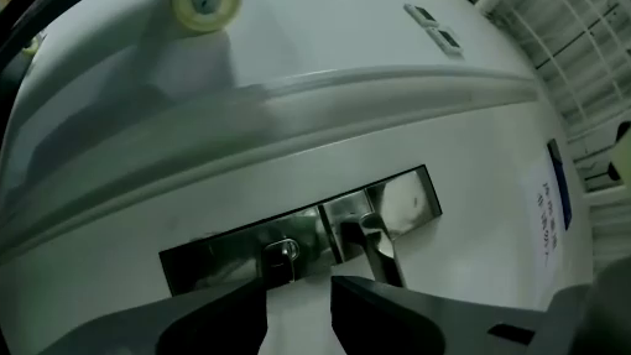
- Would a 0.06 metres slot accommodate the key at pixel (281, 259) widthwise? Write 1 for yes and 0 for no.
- 1
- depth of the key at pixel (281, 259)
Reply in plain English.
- Measured from the camera, the key at pixel (281, 259) is 170 millimetres away.
